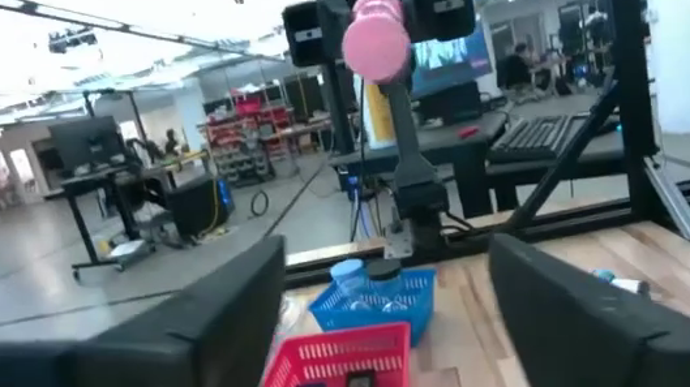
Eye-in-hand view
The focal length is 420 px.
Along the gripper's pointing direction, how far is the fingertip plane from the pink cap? 213 mm
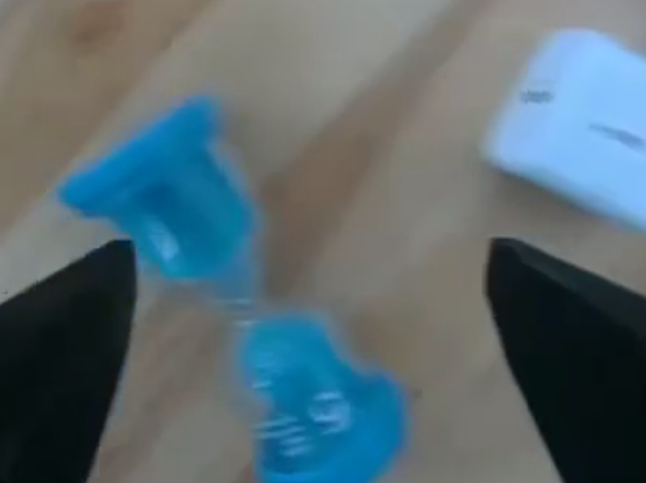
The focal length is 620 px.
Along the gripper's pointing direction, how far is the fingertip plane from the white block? 45 mm
